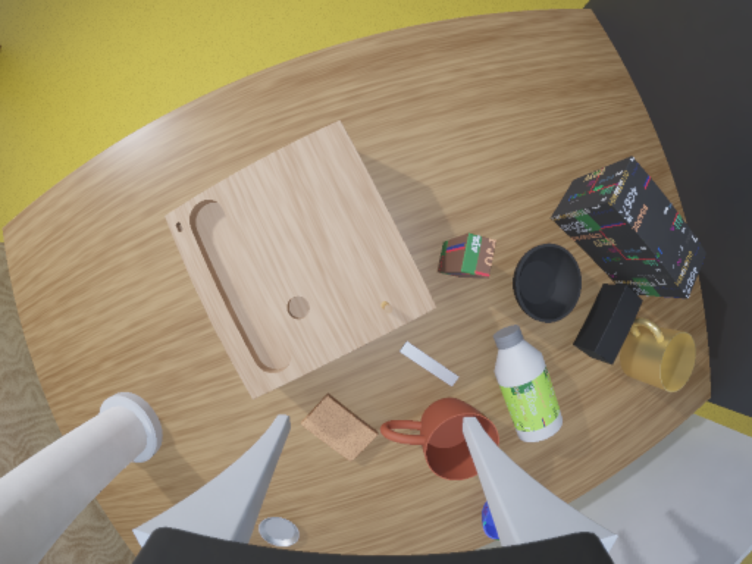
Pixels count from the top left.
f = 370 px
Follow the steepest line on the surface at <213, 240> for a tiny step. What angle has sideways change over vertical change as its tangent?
~90 degrees

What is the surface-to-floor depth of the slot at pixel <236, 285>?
~1.5cm

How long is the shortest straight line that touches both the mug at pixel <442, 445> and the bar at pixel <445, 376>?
~1.3cm

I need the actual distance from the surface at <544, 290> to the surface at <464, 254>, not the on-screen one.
~15.2cm

